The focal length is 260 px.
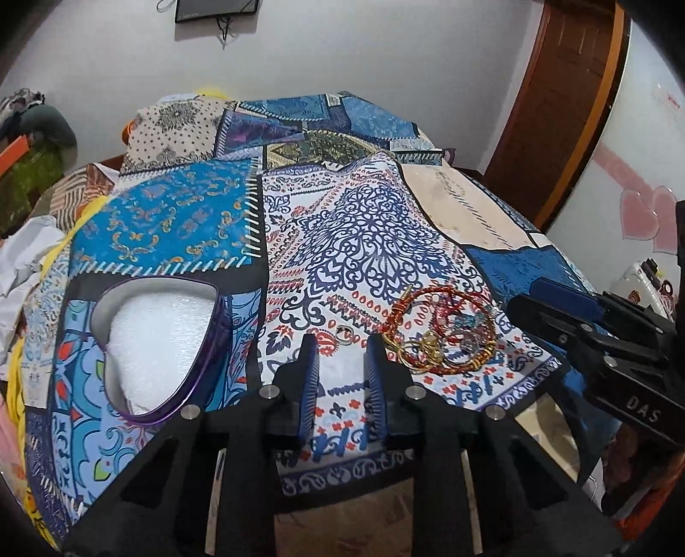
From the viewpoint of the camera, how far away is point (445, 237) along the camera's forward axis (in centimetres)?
22.2

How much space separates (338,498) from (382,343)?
7.0cm

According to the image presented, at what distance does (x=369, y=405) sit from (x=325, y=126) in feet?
2.14

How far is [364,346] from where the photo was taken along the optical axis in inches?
5.35

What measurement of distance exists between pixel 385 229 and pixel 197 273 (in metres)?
0.16

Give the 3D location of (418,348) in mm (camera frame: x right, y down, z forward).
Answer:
(42, 40, 138)

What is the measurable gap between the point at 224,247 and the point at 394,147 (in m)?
0.49

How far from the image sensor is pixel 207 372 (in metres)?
0.12

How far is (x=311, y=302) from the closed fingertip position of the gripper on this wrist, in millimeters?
31

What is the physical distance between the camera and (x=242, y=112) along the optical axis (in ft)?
1.73

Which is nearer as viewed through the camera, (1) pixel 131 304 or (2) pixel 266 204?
(1) pixel 131 304

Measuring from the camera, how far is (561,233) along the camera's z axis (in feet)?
2.96

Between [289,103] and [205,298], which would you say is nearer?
[205,298]

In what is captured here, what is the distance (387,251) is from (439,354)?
0.08 metres

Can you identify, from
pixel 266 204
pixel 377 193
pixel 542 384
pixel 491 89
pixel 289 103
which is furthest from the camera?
pixel 491 89

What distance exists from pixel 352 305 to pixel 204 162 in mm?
346

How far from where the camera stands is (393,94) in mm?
1293

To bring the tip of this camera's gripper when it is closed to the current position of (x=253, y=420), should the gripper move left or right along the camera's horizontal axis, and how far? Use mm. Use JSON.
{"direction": "left", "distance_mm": 26}

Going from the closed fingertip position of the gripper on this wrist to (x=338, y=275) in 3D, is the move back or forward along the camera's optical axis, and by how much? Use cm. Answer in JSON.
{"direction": "forward", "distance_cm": 2.8}

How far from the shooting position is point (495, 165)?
1750 millimetres

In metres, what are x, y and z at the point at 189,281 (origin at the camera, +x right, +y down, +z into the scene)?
(-0.101, 0.003, 0.151)

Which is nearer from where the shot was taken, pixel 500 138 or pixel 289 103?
pixel 289 103

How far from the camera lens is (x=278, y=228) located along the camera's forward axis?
0.24m

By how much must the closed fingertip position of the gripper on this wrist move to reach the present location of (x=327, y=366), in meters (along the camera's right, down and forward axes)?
(-0.008, 0.010, -0.005)

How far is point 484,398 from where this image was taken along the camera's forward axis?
0.362ft

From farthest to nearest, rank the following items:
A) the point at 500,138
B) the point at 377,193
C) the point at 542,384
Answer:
the point at 500,138, the point at 377,193, the point at 542,384

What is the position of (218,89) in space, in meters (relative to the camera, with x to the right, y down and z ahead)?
(-0.636, -0.949, 0.977)
